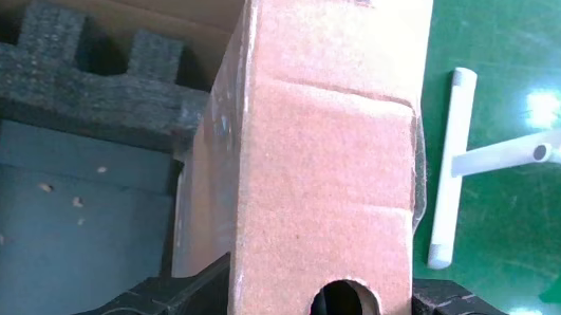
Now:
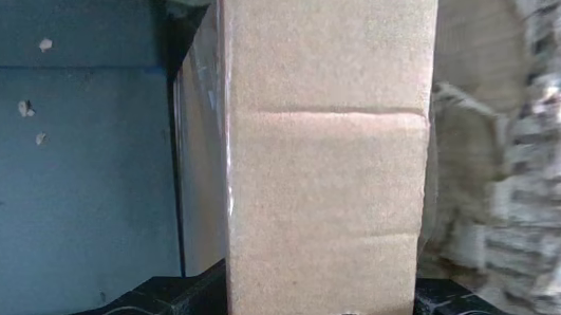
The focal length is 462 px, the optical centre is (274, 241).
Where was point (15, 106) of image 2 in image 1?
[71, 199]
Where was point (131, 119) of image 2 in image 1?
[142, 222]
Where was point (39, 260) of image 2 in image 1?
[56, 300]
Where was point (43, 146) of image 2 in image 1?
[82, 226]
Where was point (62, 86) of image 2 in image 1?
[104, 193]
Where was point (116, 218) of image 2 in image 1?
[115, 283]
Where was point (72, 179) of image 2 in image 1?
[93, 251]
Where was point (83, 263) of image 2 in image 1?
[84, 309]
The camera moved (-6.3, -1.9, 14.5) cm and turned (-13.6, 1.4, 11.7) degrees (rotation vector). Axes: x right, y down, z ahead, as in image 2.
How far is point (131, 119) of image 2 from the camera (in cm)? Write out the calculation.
In image 1: (142, 222)
Lens distortion: small
With the camera's turn undone = (142, 222) rotated by (13.6, -1.4, -11.7) degrees = (113, 139)
Parallax in y = 139 - 119 = 20 px
Pixels from centre = 139 - 241 = -102 px
Depth = (focal length × move down - pixels from centre × move ahead) / parallax = (462 × (-1.9) - (-102) × 14.5) / 20 = (-877.8 - (-1479)) / 20 = 601.2 / 20 = 30.1 cm
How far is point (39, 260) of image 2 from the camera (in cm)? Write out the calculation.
In image 1: (56, 300)
Lens distortion: small
With the camera's turn undone = (56, 300) rotated by (13.6, -1.4, -11.7) degrees = (50, 235)
Parallax in y = 235 - 260 = -25 px
Pixels from centre = 235 - 241 = -6 px
Depth = (focal length × move down - pixels from centre × move ahead) / parallax = (462 × (-1.9) - (-6) × 14.5) / (-25) = (-877.8 - (-87)) / (-25) = -790.8 / (-25) = 31.6 cm
